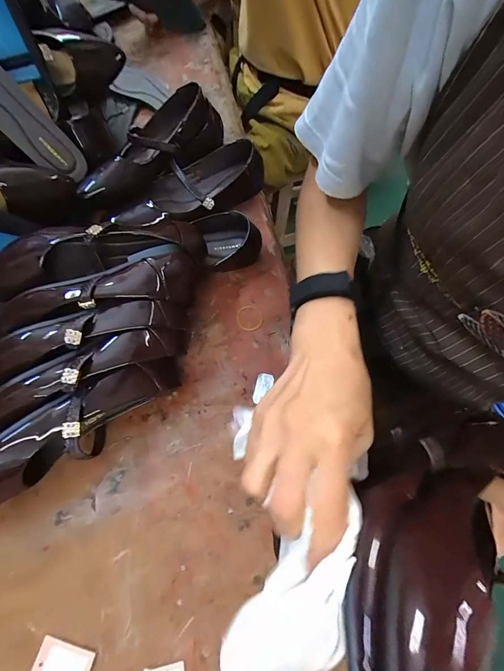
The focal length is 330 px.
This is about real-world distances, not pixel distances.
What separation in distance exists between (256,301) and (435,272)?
0.233m

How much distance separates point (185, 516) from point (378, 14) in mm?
431

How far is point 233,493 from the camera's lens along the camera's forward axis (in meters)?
0.351

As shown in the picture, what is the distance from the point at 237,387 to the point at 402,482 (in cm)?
22.0

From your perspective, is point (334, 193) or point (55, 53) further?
point (55, 53)

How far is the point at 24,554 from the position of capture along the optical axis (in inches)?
12.76

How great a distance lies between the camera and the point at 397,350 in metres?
0.389

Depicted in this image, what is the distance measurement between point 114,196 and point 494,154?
437mm

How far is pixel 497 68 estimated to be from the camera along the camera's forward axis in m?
0.163

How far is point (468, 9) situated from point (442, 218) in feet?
0.330

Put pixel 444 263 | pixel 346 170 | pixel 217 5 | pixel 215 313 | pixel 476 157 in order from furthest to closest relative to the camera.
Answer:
pixel 217 5, pixel 215 313, pixel 346 170, pixel 444 263, pixel 476 157

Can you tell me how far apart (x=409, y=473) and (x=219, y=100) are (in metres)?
0.678

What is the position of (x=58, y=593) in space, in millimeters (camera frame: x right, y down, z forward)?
(-186, 247, 313)

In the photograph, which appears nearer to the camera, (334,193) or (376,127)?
(376,127)

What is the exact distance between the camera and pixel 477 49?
0.548 feet

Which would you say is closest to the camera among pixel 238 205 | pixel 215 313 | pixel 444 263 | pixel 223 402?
pixel 444 263

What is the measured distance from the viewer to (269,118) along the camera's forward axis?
691mm

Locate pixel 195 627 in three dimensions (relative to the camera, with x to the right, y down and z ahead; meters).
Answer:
(-0.053, 0.273, 0.304)

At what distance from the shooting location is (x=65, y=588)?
1.033ft

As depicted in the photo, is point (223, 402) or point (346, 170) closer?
point (346, 170)

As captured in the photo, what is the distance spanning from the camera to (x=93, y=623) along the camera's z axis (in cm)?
30.3

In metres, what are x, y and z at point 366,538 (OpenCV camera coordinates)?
(0.063, 0.113, 0.181)

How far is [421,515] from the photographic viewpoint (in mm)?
189
